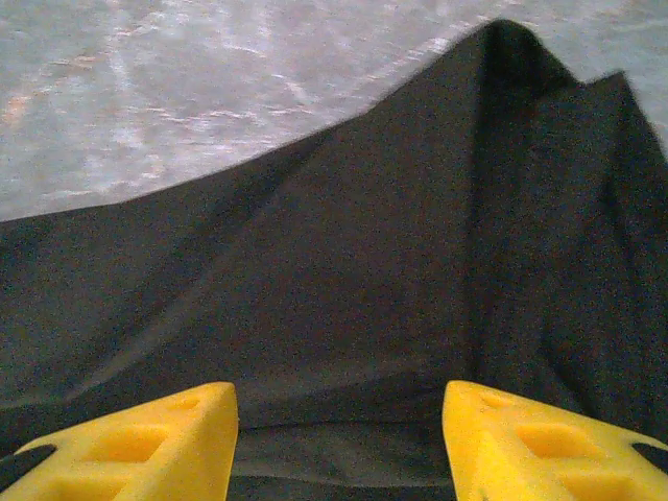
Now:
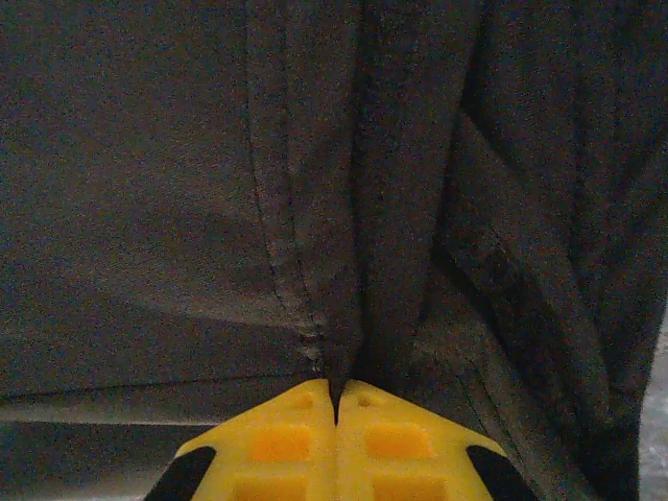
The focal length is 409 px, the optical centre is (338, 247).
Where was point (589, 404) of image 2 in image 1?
out of view
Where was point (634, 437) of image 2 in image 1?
out of view
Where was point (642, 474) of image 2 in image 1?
out of view
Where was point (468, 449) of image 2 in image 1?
on the gripper
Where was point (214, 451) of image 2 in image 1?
on the gripper
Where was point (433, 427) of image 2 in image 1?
on the gripper
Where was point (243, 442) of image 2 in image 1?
on the gripper
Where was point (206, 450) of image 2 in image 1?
on the gripper
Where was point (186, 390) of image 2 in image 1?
out of view
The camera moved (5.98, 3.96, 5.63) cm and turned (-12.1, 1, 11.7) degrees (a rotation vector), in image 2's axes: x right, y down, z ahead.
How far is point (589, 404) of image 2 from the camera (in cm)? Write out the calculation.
In image 1: out of view, so can't triangulate
Depth by eye ≈ 9.3 cm
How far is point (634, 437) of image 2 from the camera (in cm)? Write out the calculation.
In image 1: out of view, so can't triangulate
Depth by eye ≈ 9.5 cm
